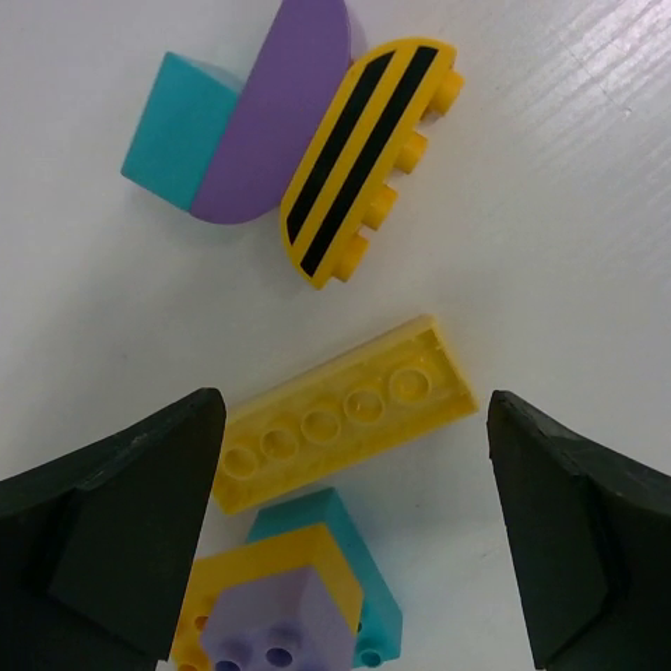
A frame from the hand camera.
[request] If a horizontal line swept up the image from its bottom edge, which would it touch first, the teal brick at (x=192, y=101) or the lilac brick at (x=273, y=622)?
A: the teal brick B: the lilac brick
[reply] B
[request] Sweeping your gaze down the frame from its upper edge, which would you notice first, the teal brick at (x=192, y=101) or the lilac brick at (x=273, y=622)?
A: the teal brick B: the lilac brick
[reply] A
